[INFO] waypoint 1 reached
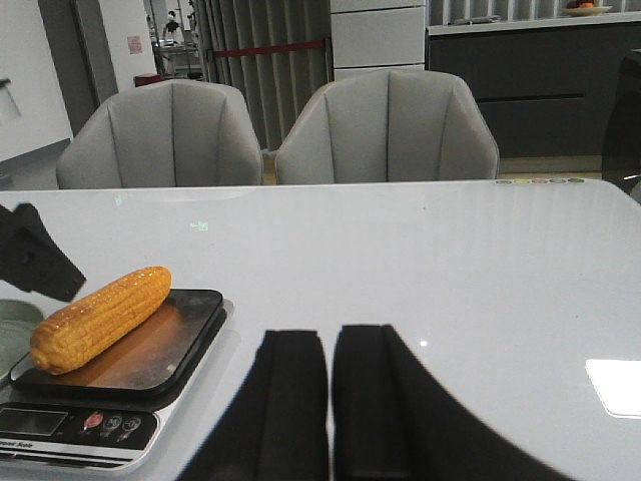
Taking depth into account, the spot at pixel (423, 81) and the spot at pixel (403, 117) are 9.2cm apart.
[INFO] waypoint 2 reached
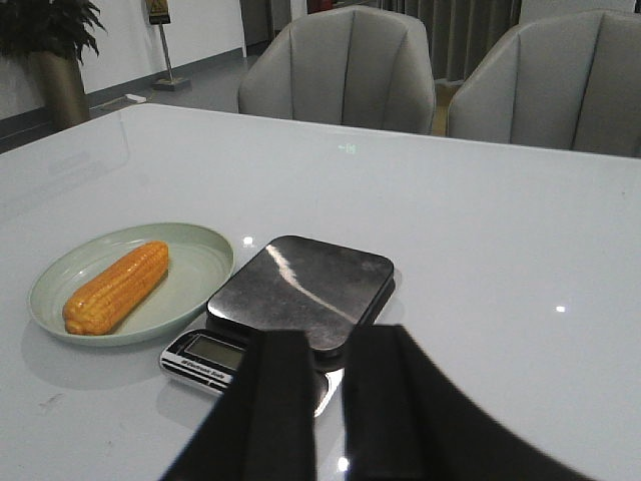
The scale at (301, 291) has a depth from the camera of 44.4cm.
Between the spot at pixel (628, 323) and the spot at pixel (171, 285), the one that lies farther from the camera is the spot at pixel (171, 285).
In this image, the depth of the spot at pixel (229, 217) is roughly 65.9cm.
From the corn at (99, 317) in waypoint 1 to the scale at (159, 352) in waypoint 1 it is 5.4cm.
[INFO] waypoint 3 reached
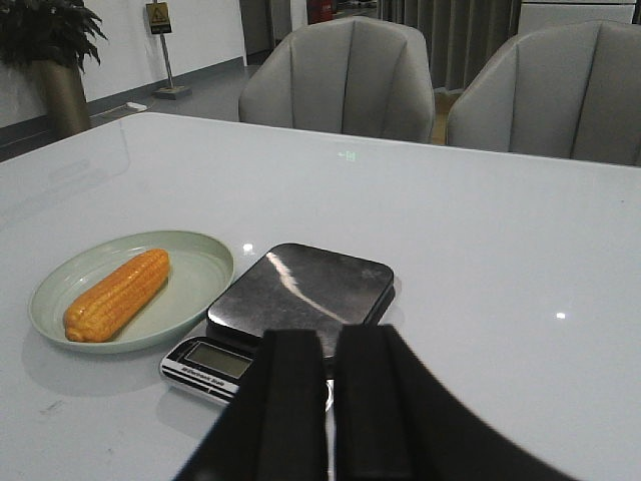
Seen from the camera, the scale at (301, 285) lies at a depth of 46.2cm.
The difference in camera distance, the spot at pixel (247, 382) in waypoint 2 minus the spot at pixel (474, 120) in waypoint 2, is -96.7cm.
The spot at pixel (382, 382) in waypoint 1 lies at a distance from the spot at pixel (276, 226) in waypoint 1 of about 63.9cm.
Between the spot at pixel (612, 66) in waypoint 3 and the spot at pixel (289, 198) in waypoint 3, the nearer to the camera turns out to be the spot at pixel (289, 198) in waypoint 3.
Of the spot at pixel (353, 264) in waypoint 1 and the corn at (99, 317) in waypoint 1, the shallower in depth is the corn at (99, 317) in waypoint 1.
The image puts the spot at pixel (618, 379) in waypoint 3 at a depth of 39.9cm.
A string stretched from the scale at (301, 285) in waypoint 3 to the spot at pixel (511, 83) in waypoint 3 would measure 81.9cm.
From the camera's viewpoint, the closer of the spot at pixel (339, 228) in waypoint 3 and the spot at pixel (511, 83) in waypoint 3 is the spot at pixel (339, 228) in waypoint 3.
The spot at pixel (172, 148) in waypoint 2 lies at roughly 89.5cm from the camera.
